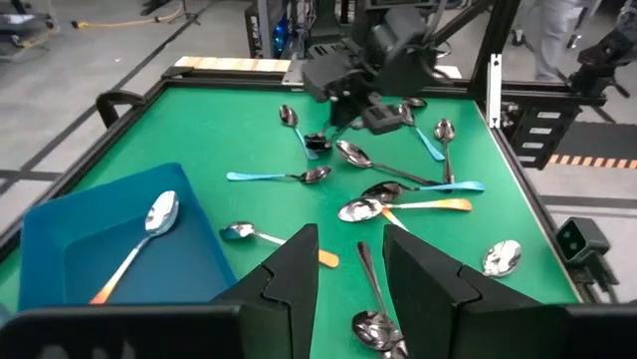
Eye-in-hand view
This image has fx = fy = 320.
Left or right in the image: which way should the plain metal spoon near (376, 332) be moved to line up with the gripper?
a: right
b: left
b
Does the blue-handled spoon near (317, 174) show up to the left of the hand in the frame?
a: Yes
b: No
a
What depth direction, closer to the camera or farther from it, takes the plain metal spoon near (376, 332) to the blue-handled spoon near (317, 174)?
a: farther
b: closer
a
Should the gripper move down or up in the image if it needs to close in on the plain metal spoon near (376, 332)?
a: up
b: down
b
